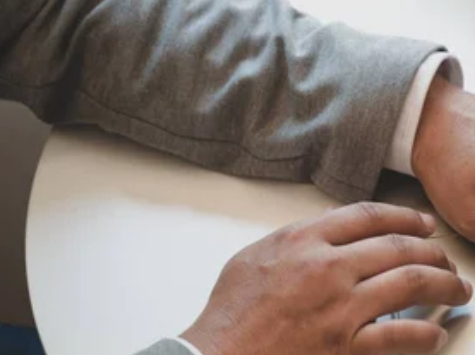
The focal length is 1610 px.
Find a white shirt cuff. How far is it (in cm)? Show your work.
Pixel: (417, 108)
Endpoints: (390, 168), (444, 54)
Span in the image = √((444 − 390)² + (168 − 54)²) = 126 px
True span ≈ 9.3 cm
Depth = focal length × true span ÷ span in the image = 1610 × 9.3 ÷ 126 = 118.8 cm
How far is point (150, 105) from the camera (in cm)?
121.2
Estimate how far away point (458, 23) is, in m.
1.325
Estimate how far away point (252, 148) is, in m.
1.202
